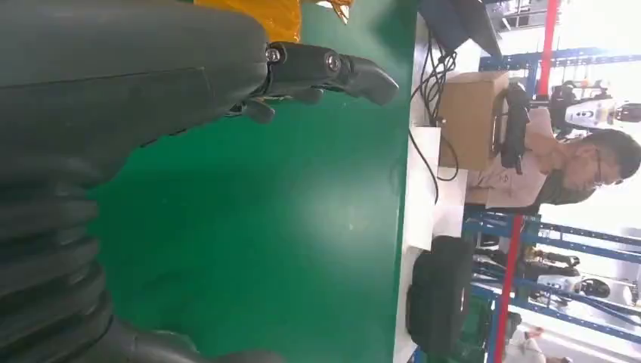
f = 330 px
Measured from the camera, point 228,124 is 0.295m away.
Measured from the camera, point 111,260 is 0.228m away.
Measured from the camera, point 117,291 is 0.234m away.
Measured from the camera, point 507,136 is 0.798m away.
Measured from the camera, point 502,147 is 0.823m away.
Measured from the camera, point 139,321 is 0.249m away.
